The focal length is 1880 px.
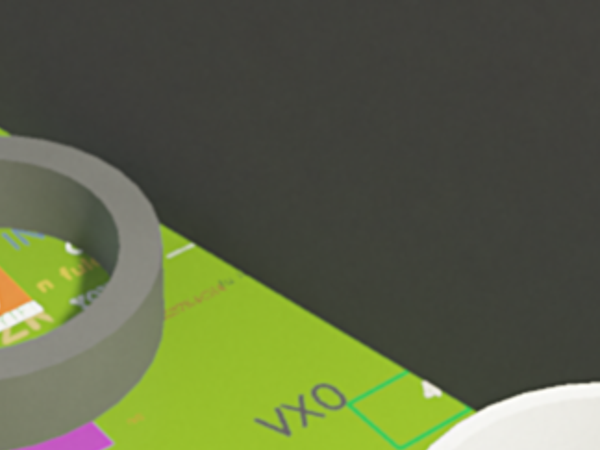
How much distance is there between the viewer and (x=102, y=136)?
514mm

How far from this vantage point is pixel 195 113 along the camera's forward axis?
0.48 m

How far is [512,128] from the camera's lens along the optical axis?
0.41m

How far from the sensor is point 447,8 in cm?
40.3

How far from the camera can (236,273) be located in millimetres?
500
